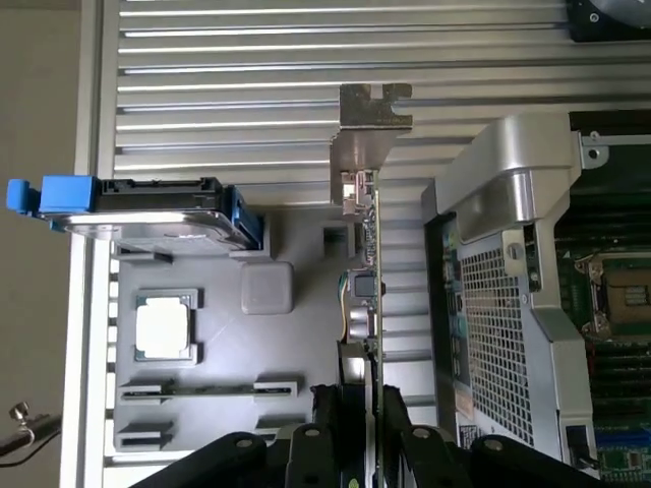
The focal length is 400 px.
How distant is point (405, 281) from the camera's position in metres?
0.369

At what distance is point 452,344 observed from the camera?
13.54 inches

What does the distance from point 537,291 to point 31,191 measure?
27.8 centimetres

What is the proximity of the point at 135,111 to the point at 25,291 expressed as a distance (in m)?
1.126

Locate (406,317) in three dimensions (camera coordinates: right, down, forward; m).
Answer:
(0.075, 0.063, 0.365)

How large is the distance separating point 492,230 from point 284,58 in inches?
10.76

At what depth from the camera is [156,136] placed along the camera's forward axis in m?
0.383

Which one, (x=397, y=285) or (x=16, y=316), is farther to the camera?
(x=16, y=316)

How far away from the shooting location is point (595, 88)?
398 millimetres

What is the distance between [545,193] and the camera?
0.682 feet

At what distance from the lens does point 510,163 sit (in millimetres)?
210

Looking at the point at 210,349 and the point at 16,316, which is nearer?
the point at 210,349

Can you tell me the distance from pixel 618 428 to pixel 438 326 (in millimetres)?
171

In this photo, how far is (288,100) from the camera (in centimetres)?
39.1

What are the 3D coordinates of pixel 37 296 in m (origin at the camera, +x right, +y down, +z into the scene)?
(-0.876, 0.145, 1.205)

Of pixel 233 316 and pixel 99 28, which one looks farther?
pixel 99 28

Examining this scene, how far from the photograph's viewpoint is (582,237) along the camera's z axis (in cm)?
35.4

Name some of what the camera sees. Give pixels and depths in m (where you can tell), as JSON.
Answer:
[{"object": "gpu", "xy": [362, 193]}, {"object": "gray tray", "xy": [234, 346], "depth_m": 0.354}]
